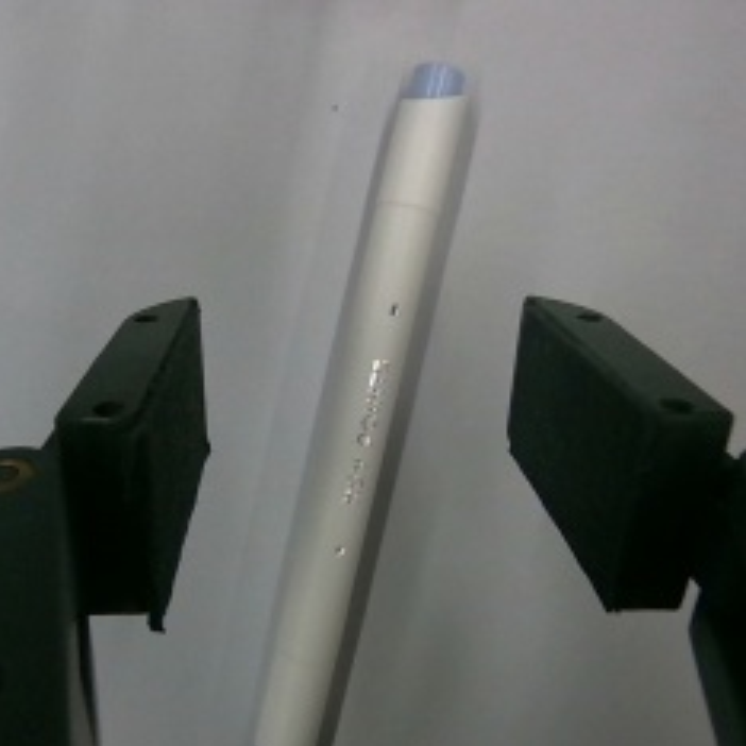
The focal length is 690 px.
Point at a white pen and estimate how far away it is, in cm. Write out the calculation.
Location: (371, 431)
Endpoints: (322, 405), (390, 421)
Size in pixels = sqrt((390 - 322)^2 + (421 - 405)^2) = 70 px
Real size: about 1.5 cm
Depth = focal length * real size / size in pixels = 690 * 1.5 / 70 = 14.8 cm
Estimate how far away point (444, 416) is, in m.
0.144
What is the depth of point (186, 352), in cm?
9.9
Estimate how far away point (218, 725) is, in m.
0.151
